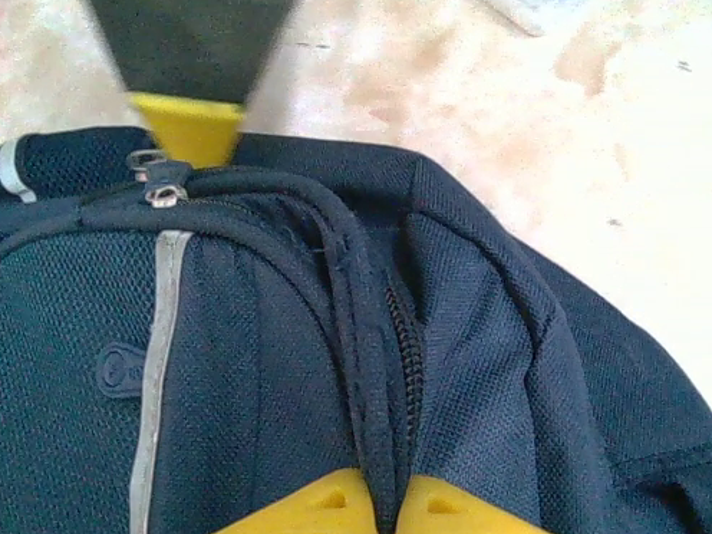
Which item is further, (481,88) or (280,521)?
(481,88)

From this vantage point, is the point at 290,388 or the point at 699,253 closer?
the point at 290,388

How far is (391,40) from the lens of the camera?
0.315 metres

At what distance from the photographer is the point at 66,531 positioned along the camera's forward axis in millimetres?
142

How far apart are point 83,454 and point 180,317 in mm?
44

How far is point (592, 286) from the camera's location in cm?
22.6

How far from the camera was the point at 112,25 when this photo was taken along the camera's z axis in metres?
0.163

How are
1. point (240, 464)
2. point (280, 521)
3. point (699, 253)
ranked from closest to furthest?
1. point (280, 521)
2. point (240, 464)
3. point (699, 253)

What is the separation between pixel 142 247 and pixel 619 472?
14.3cm

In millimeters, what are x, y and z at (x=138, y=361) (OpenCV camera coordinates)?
(-56, 24, 146)

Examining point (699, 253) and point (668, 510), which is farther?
point (699, 253)

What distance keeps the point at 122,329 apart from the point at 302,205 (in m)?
0.058

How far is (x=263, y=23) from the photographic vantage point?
0.541 feet

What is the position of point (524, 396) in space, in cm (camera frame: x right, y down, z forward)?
(4.0, 3.1, 13.0)

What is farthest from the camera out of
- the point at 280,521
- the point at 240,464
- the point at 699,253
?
the point at 699,253

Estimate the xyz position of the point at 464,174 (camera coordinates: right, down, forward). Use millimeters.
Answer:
(51, -43, 267)

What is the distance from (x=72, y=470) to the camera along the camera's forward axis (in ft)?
0.478

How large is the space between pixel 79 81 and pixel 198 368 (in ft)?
1.088

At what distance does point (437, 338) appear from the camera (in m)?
0.133

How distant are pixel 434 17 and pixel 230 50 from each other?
178mm

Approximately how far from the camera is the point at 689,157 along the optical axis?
0.764 ft

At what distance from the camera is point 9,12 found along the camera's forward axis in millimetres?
461

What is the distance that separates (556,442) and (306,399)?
5.8 cm
